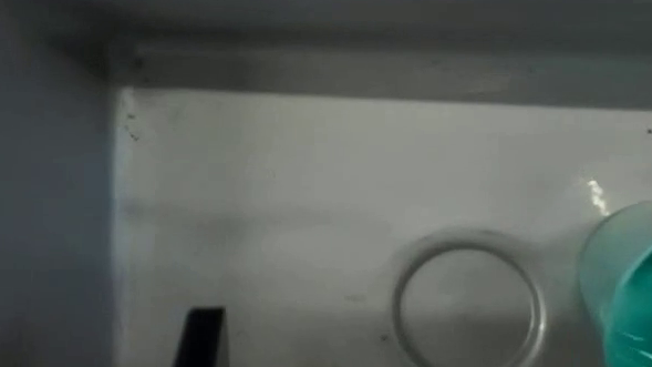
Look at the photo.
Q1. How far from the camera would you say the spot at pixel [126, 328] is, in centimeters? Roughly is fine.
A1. Approximately 23 centimeters.

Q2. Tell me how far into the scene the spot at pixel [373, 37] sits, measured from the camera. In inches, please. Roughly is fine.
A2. 8 inches from the camera.

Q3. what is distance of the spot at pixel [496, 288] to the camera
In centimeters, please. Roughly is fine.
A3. Depth: 21 centimeters.

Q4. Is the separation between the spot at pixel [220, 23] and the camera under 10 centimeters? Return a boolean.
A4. false

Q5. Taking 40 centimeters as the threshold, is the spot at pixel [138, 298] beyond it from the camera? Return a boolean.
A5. false

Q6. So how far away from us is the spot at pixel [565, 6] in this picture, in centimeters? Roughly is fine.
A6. Looks like 17 centimeters.

